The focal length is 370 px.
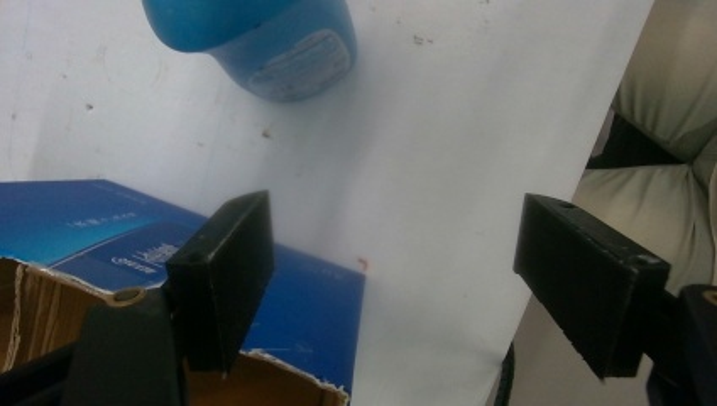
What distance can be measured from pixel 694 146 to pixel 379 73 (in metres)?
0.436

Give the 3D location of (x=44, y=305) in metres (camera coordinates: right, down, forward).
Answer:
(-0.148, 0.048, 0.172)

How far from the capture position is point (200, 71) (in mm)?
301

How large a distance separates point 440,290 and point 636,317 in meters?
0.252

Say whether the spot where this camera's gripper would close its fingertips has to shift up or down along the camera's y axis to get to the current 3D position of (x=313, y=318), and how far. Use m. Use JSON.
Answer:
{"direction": "down", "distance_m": 0.058}

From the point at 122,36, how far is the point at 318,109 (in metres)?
0.174

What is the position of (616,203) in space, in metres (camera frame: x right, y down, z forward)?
(0.306, 0.001, 0.433)

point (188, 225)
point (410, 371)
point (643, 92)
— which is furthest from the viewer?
point (643, 92)

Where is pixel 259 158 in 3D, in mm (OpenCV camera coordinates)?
(-83, -38, 308)

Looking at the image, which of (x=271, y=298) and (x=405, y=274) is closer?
(x=271, y=298)

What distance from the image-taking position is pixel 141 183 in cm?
31.6

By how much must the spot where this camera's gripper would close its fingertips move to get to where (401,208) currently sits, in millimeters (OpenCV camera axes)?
(26, -3, 194)

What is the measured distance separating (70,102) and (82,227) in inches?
6.60

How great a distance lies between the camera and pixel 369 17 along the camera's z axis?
290 mm

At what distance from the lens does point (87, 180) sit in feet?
1.044

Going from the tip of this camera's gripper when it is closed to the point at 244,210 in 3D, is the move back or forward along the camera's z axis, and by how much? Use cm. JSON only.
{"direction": "back", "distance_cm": 2.5}

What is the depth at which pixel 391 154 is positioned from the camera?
30.2cm

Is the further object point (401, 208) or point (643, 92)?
point (643, 92)

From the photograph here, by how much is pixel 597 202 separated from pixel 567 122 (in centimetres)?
19.7

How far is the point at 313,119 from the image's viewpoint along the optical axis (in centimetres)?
30.2

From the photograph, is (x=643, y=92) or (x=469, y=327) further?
(x=643, y=92)

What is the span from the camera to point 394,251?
31.2 centimetres

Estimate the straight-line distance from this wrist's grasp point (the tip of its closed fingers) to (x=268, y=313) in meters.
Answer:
0.111

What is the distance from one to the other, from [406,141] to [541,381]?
3.029ft

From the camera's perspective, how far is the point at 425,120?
0.977ft

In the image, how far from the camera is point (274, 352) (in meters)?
0.163

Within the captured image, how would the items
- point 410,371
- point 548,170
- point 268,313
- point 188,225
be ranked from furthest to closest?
point 410,371 → point 548,170 → point 188,225 → point 268,313
